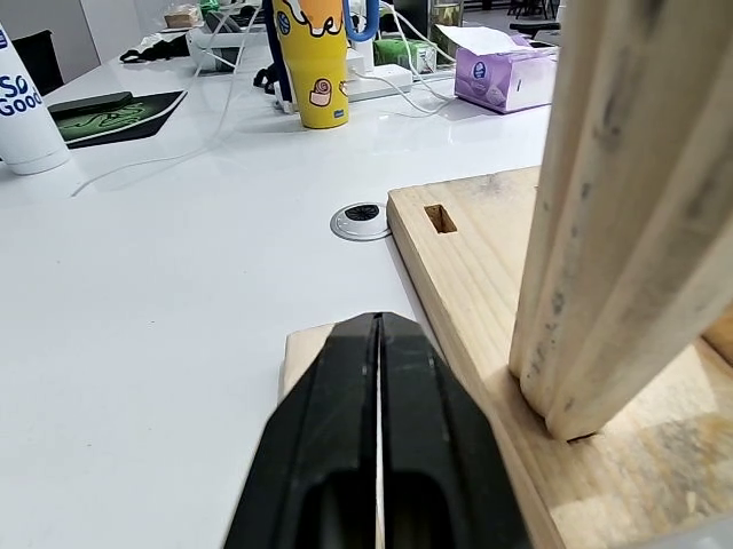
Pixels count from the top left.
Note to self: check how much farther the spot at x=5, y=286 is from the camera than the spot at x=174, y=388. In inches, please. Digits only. 3.0
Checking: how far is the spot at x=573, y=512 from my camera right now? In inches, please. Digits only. 4.1
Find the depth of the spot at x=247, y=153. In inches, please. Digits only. 16.8
